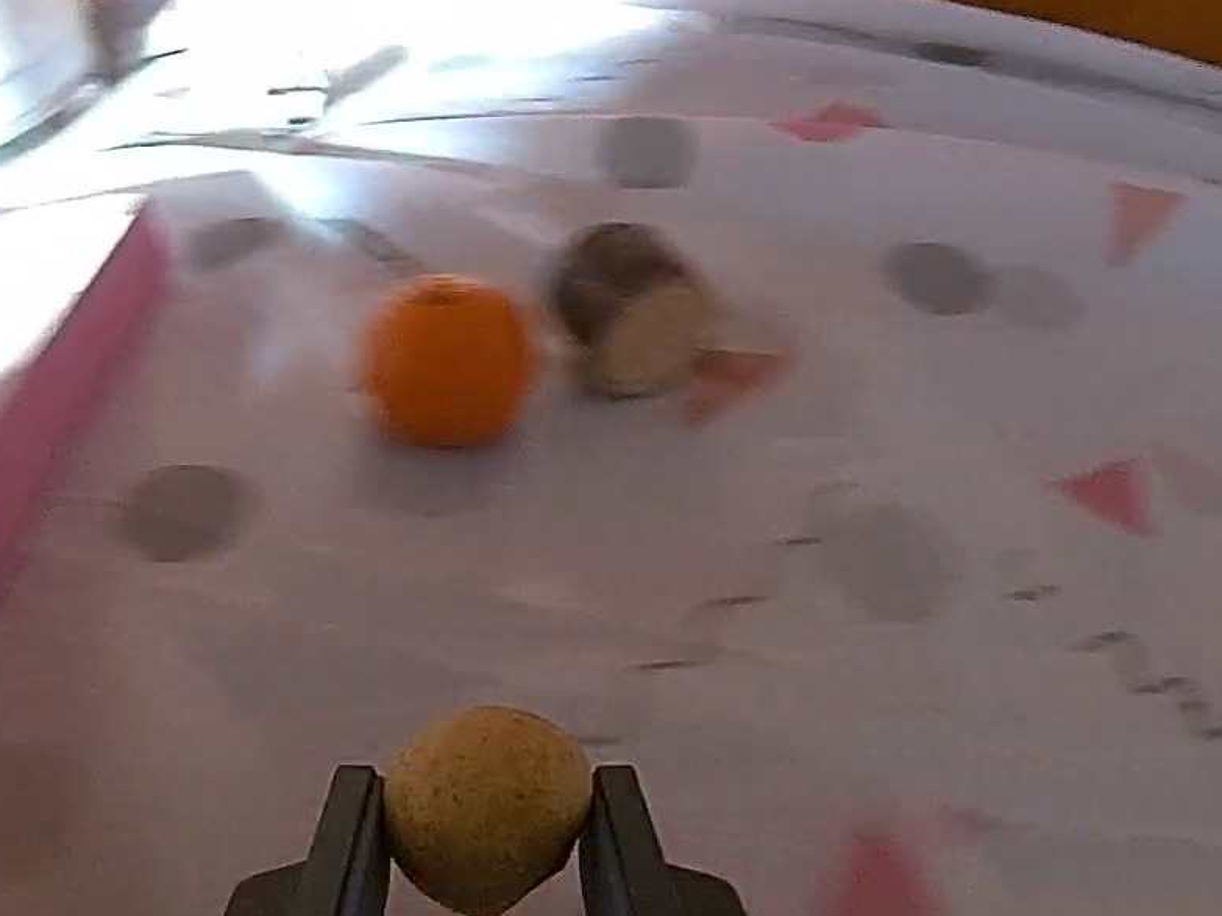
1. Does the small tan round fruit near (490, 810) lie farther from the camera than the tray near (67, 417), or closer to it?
closer
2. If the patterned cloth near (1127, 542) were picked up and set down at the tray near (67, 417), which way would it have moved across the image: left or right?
left
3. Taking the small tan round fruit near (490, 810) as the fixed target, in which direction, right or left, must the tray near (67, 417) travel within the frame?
right
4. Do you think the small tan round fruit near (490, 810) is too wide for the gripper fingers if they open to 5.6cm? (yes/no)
no
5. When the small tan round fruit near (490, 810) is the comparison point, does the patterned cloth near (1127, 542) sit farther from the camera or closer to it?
farther
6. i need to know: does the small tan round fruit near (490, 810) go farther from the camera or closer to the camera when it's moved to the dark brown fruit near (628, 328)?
farther
